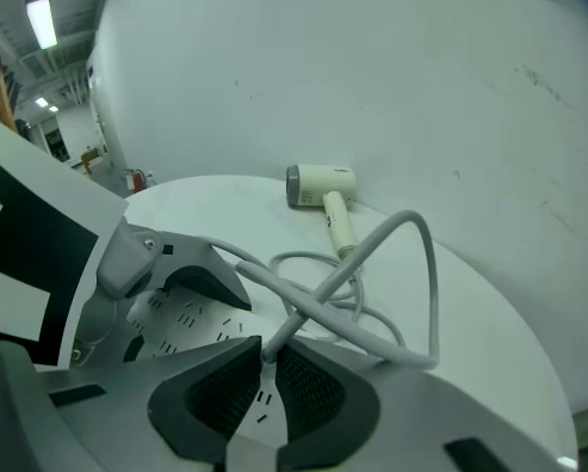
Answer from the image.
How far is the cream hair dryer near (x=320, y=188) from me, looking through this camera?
0.302 m
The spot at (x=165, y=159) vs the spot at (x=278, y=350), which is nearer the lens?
the spot at (x=278, y=350)
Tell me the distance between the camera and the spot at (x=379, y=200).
0.340 m
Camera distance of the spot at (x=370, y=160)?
0.312 m
